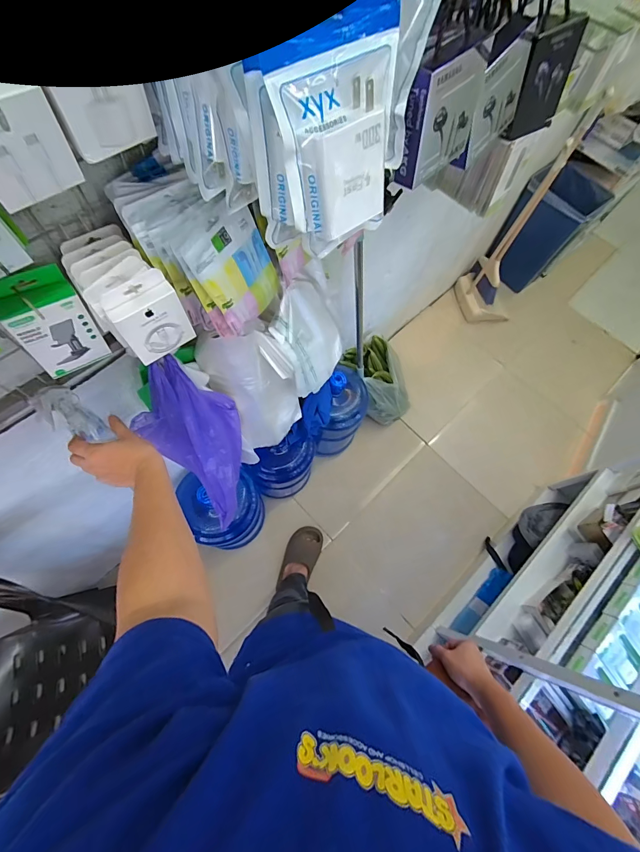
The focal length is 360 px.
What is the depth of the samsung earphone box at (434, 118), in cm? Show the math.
Edges: (455, 57), (418, 186)
Actual span ≈ 12.8 cm
Span in pixels = sqrt((455 - 418)^2 + (186 - 57)^2) = 134 px
Depth = focal length * actual span / span in pixels = 360 * 12.8 / 134 = 34.4 cm
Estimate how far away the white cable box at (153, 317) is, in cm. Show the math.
Edges: (128, 280), (173, 354)
Actual span ≈ 10.3 cm
Span in pixels = sqrt((173 - 128)^2 + (354 - 280)^2) = 87 px
Depth = focal length * actual span / span in pixels = 360 * 10.3 / 87 = 42.6 cm
